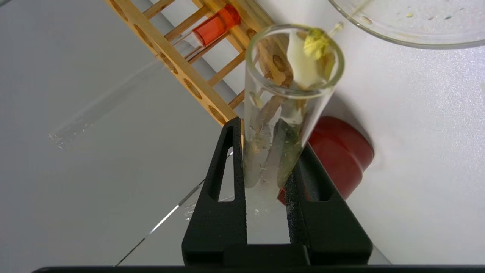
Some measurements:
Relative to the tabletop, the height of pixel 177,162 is 0.15m.
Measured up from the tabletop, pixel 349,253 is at 0.11m.
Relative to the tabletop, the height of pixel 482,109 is 0.00m.
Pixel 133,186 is 0.23m above the tabletop.
